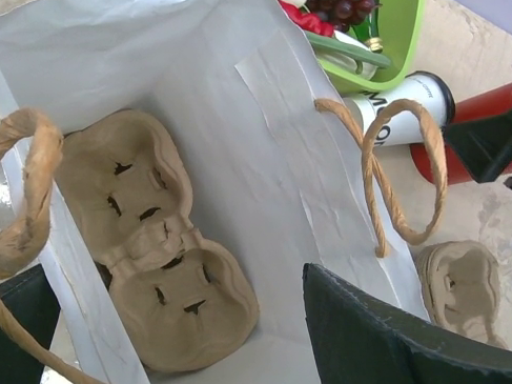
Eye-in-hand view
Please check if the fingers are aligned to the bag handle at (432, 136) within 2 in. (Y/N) N
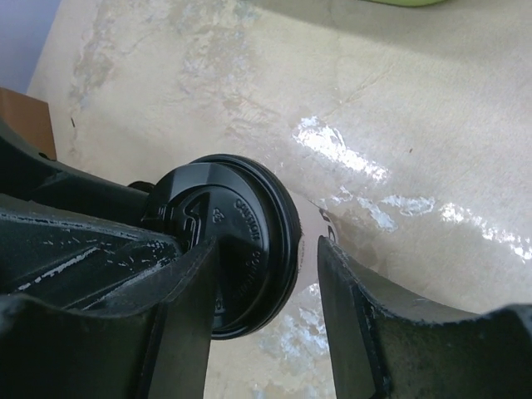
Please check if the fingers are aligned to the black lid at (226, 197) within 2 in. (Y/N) Y
